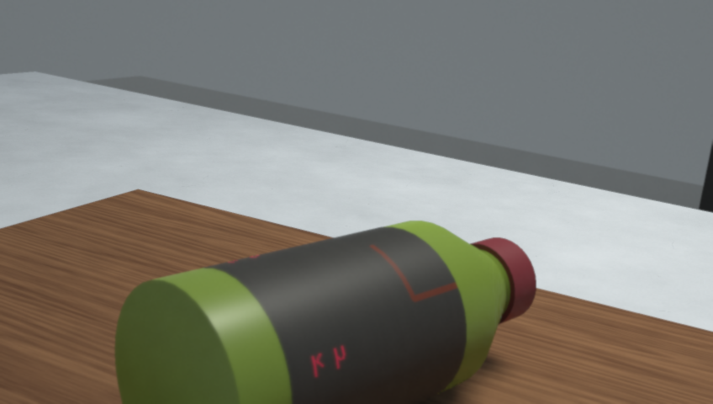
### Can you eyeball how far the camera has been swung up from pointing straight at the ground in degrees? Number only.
74

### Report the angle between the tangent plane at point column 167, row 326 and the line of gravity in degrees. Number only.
0

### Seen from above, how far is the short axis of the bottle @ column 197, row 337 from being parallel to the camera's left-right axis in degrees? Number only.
43

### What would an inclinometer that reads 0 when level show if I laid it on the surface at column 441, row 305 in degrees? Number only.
62

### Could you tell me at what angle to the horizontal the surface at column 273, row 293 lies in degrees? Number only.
24

